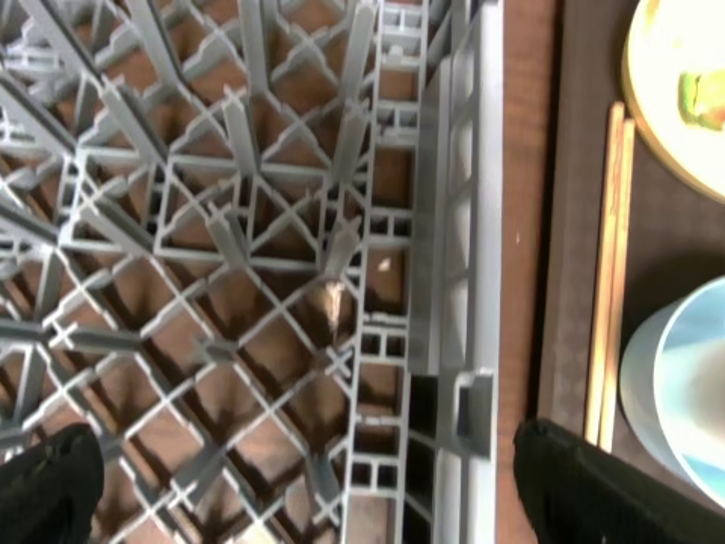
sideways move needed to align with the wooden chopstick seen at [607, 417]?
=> The arm's lateral step to align the jaws with the wooden chopstick seen at [607, 417] is 170 mm to the right.
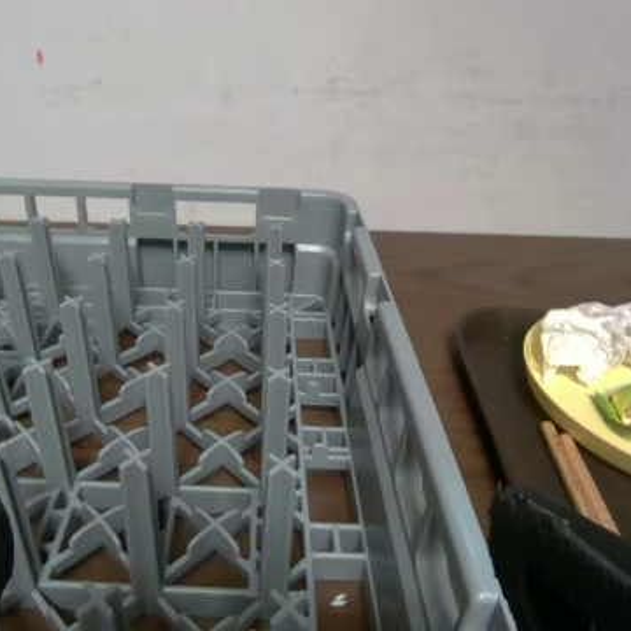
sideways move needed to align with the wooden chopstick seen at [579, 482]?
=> The arm's lateral step to align the jaws with the wooden chopstick seen at [579, 482] is 181 mm to the right.
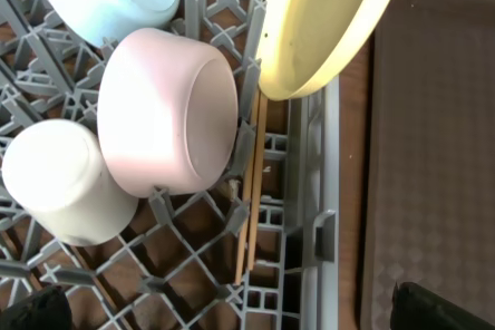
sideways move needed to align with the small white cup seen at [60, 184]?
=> The arm's lateral step to align the jaws with the small white cup seen at [60, 184] is 94 mm to the left.
